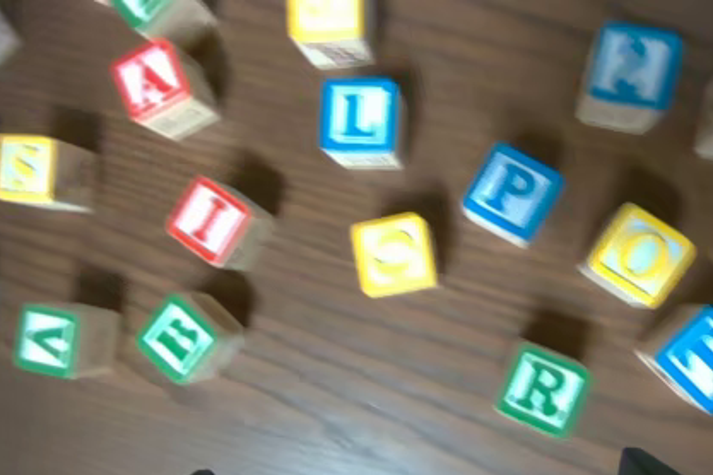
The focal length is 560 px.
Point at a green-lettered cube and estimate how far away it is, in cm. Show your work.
Position in the image: (548, 385)
Endpoints: (509, 376), (582, 405)
Size in pixels = √((582 - 509)² + (405 - 376)²) = 79 px
True size ≈ 3.1 cm
Depth = focal length · true size / size in pixels = 560 · 3.1 / 79 = 22.0 cm
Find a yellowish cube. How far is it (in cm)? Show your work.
Position in the image: (392, 240)
Endpoints: (356, 262), (433, 247)
Size in pixels = √((433 - 356)² + (262 - 247)²) = 78 px
True size ≈ 3.3 cm
Depth = focal length · true size / size in pixels = 560 · 3.3 / 78 = 23.7 cm
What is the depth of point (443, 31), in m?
0.254
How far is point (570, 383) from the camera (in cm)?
21.9
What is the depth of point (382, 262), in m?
0.229
